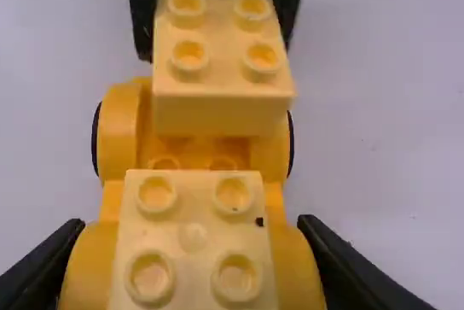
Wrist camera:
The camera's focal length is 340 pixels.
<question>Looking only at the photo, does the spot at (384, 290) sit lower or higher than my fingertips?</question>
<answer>lower</answer>
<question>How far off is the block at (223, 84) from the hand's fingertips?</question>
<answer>~0.047 m</answer>
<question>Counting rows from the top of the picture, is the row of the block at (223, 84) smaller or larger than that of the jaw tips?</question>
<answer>smaller</answer>
